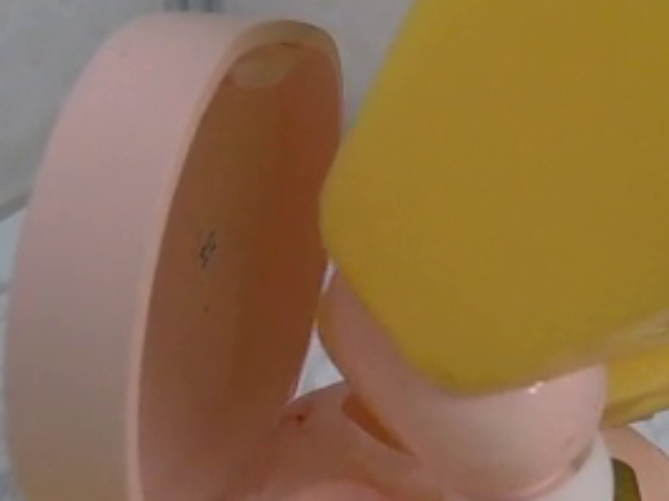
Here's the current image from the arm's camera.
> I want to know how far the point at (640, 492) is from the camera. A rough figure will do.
9 cm
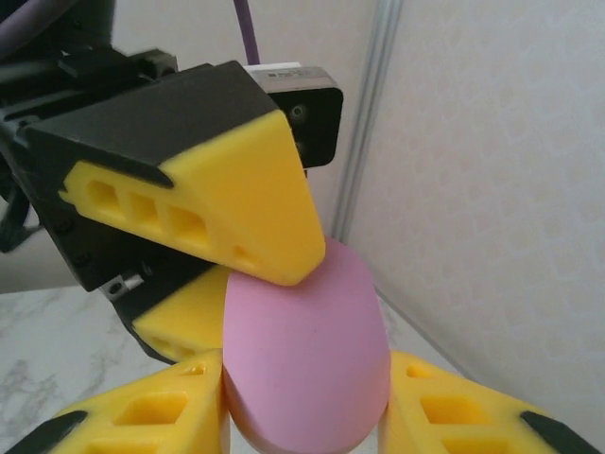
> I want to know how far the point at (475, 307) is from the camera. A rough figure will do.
59 cm
